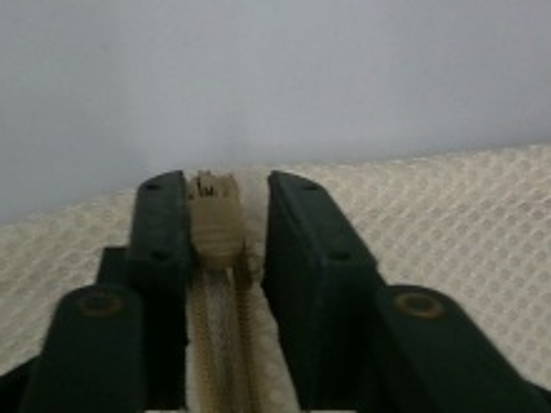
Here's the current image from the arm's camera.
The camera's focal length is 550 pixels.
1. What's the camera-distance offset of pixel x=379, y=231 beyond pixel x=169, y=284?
approximately 6.4 cm
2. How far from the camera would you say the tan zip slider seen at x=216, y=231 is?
approximately 9.7 cm
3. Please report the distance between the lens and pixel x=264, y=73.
approximately 14.0 cm
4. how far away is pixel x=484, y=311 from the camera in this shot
approximately 14.4 cm
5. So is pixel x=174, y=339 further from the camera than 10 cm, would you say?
nope
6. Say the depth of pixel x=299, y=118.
approximately 14.2 cm
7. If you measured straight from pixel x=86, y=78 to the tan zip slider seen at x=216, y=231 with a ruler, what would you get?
approximately 6.4 cm
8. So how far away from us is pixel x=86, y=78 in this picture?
approximately 13.2 cm
